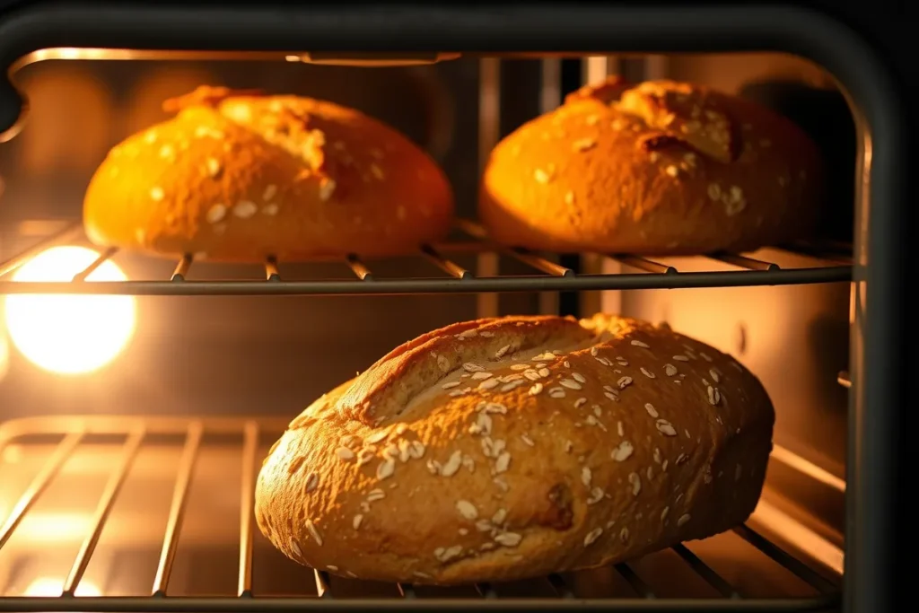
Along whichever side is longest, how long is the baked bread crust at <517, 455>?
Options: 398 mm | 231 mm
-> 231 mm
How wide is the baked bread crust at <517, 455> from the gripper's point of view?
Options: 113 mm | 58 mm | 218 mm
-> 113 mm
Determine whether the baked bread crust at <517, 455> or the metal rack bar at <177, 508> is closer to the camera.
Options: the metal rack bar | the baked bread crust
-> the baked bread crust
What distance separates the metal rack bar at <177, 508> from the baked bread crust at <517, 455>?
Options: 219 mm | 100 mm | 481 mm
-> 219 mm
